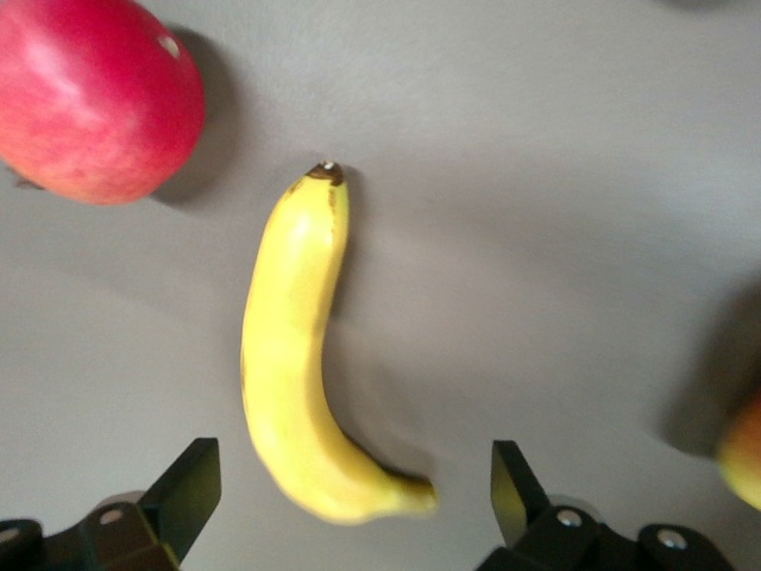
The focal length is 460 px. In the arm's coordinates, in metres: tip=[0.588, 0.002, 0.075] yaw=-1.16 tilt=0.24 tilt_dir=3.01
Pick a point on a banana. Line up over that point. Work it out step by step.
Banana: at (326, 475)
Where the gripper would land: (383, 363)
Offset right in the picture ≈ -0.027 m
Offset up in the picture ≈ -0.048 m
Picture right, in the arm's axes = (cos(yaw), sin(yaw)) = (cos(-1.16), sin(-1.16)) = (0.399, -0.917)
Picture up, in the arm's axes = (-sin(yaw), cos(yaw)) = (0.917, 0.399)
Move = offset right · picture right + offset up · picture up = -0.027 · (0.399, -0.917) + (-0.048) · (0.917, 0.399) = (-0.055, 0.006) m
Target = tip + move = (0.588, 0.002) + (-0.055, 0.006) = (0.533, 0.008) m
Distance to move = √((-0.055)² + 0.006²) = 0.055 m
Lined up before moving (within 0.02 m)? 0.055 ≥ 0.02, so no
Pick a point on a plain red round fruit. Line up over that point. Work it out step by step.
Plain red round fruit: at (101, 88)
Where the gripper would land: (383, 363)
Offset right in the picture ≈ -0.084 m
Offset up in the picture ≈ 0.129 m
Picture right, in the arm's axes = (cos(yaw), sin(yaw)) = (cos(-1.16), sin(-1.16)) = (0.399, -0.917)
Picture up, in the arm's axes = (-sin(yaw), cos(yaw)) = (0.917, 0.399)
Move = offset right · picture right + offset up · picture up = -0.084 · (0.399, -0.917) + 0.129 · (0.917, 0.399) = (0.085, 0.128) m
Target = tip + move = (0.588, 0.002) + (0.085, 0.128) = (0.673, 0.130) m
Distance to move = √(0.085² + 0.128²) = 0.154 m
Lined up before moving (within 0.02 m)? 0.154 ≥ 0.02, so no
